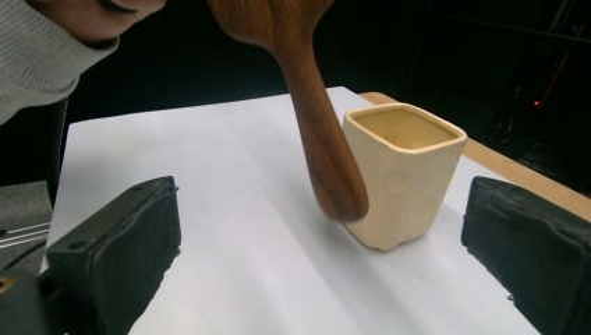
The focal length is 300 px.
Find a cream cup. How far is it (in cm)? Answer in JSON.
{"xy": [400, 173], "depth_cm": 22.5}
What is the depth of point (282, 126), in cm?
48.0
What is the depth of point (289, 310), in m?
0.227
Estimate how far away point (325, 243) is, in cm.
28.5
